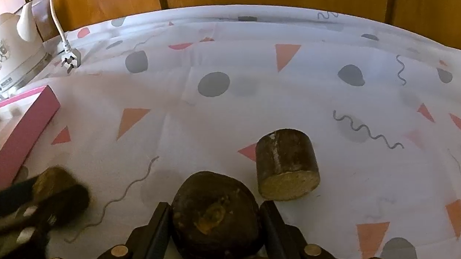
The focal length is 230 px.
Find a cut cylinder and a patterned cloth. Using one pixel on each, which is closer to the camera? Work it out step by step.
Cut cylinder: pixel (288, 174), depth ≈ 10.6 cm
Patterned cloth: pixel (405, 118), depth ≈ 15.1 cm
Comparison: 10.6 < 15.1
Closer to the camera: cut cylinder
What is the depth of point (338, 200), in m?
0.118
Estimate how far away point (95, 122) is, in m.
0.190
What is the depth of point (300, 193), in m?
0.119
